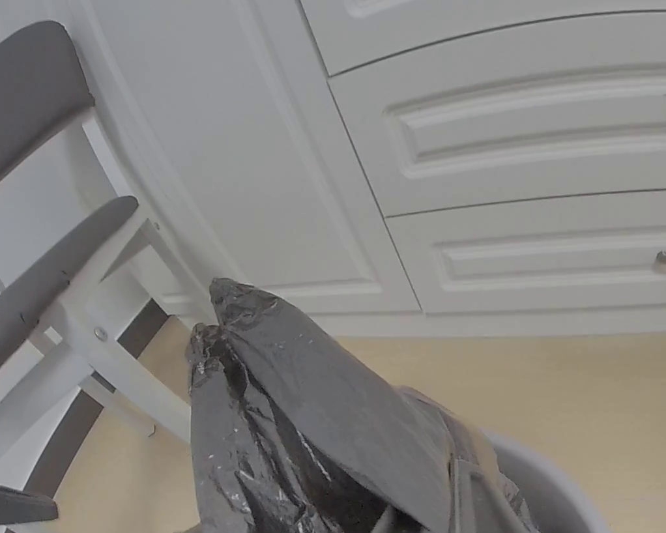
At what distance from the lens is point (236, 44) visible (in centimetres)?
37.1

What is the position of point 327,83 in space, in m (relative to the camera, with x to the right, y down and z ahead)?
(-0.015, -0.198, 0.356)

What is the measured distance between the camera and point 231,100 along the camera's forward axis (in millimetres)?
427

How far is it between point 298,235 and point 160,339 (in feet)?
2.714

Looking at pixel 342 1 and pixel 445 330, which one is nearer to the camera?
pixel 342 1

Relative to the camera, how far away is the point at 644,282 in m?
0.308

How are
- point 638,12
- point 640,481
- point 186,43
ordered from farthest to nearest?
point 186,43 → point 640,481 → point 638,12

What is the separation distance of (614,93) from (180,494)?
2.876 feet

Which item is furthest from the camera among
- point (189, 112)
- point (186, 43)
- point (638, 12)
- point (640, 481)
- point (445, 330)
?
point (445, 330)

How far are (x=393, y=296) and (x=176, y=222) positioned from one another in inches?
17.22

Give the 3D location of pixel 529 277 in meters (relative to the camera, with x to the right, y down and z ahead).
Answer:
(0.259, 0.012, 0.398)

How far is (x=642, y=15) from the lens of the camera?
166 millimetres

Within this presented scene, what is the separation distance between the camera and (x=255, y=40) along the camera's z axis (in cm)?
35.8

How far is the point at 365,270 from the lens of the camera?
1.713 feet

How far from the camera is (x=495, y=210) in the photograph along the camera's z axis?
1.178 feet

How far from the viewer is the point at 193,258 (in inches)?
28.21

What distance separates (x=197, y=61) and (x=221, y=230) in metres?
0.281

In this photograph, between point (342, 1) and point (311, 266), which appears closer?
point (342, 1)

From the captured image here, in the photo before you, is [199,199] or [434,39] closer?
[434,39]

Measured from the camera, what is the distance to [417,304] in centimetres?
52.4

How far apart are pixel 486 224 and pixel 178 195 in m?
0.514

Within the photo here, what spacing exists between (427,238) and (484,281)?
105mm

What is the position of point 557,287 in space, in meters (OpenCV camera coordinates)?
(0.294, 0.025, 0.381)
